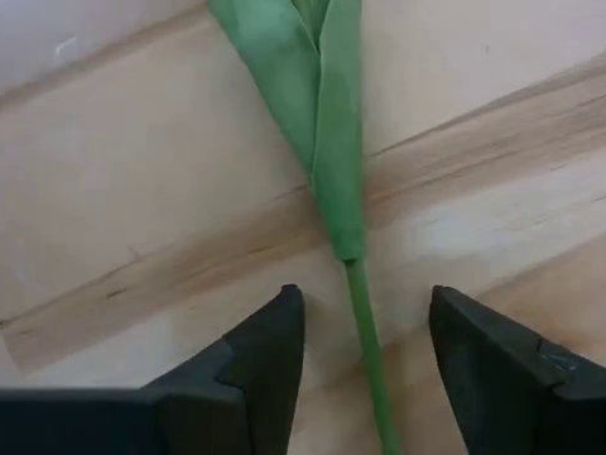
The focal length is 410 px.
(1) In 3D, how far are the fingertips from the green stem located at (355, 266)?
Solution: Roughly 0.012 metres.
